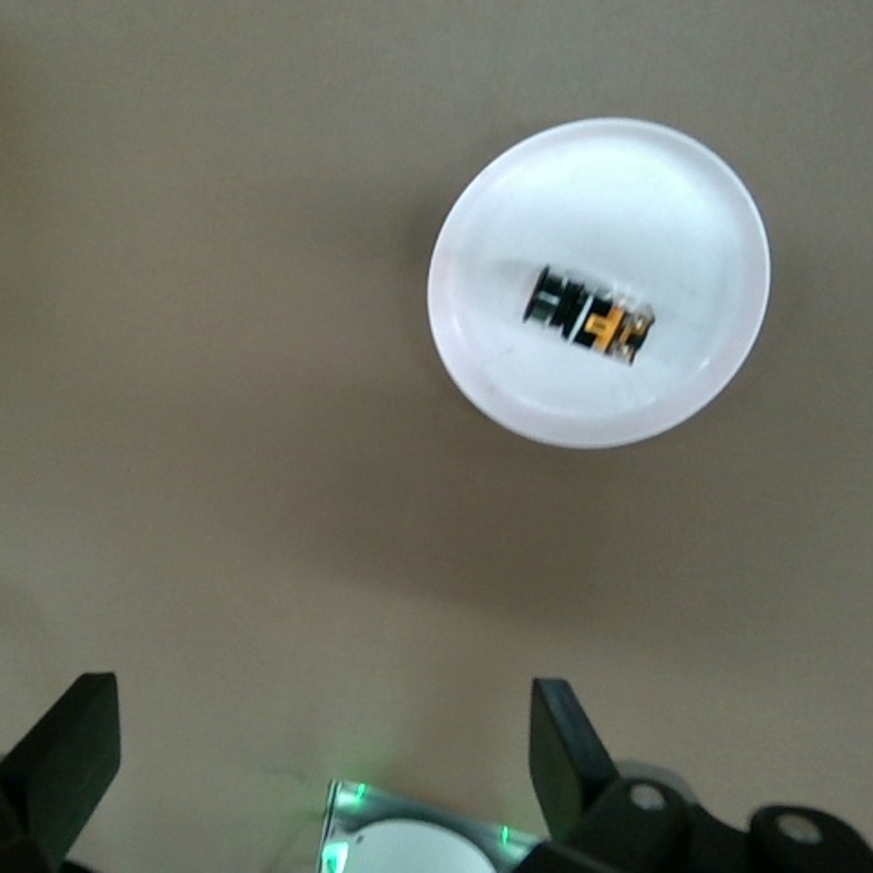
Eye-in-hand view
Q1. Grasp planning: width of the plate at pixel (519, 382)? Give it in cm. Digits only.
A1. 18.5

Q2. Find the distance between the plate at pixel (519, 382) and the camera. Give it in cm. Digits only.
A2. 43.7

